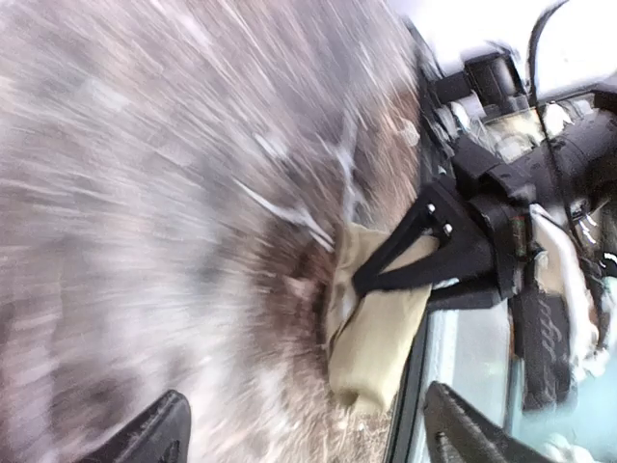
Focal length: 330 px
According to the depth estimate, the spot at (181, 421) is 3.3 in from the camera.
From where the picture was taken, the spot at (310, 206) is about 8.0 in away.
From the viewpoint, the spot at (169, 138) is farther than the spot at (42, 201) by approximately 1.7 in.
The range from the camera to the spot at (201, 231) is 5.8 in.
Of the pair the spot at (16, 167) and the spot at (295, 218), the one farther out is the spot at (295, 218).
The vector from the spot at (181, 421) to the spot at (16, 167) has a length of 4.3 in.
